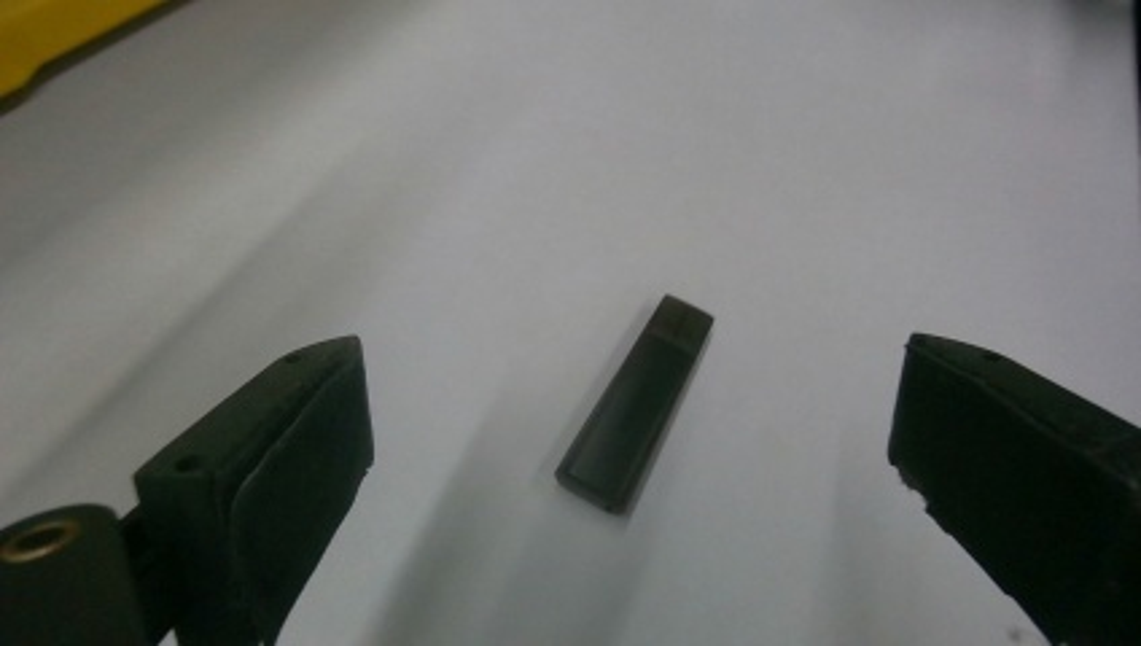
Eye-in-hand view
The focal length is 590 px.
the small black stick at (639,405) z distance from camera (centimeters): 15
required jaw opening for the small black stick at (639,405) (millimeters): 18
